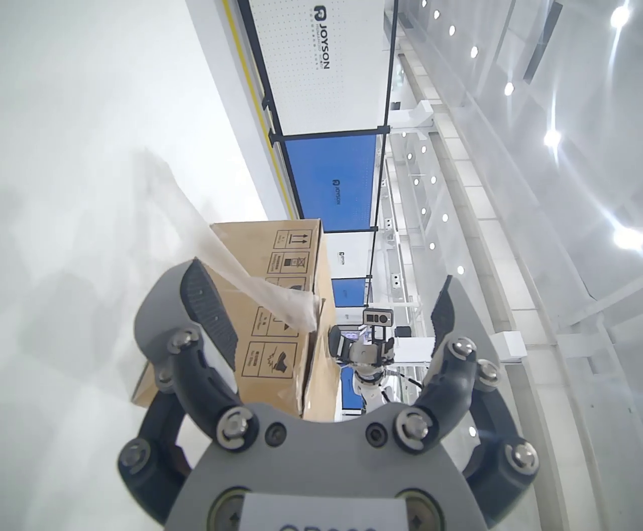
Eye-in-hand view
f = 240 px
[INFO] the spot at pixel (446, 323) compared to the spot at pixel (554, 137), nearer: the spot at pixel (446, 323)
[INFO] the spot at pixel (468, 112) ↔ the spot at pixel (550, 157) distance: 271 centimetres
[INFO] depth reading for the spot at pixel (550, 157): 409 centimetres
[INFO] nearest to cam (the spot at pixel (444, 91)|the spot at pixel (235, 294)): the spot at pixel (235, 294)
